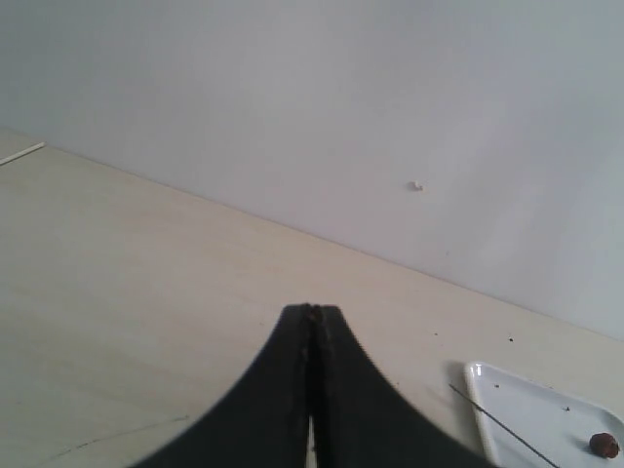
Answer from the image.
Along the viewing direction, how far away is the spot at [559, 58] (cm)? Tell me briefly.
The spot at [559, 58] is at a depth of 59.1 cm.
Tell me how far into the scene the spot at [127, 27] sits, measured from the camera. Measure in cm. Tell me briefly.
From where the picture was taken, the spot at [127, 27] is about 61.0 cm away.
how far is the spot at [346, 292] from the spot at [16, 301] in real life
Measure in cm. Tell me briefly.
Measured in 3D, the distance from the spot at [16, 301] to the spot at [346, 292] is 35.1 cm.
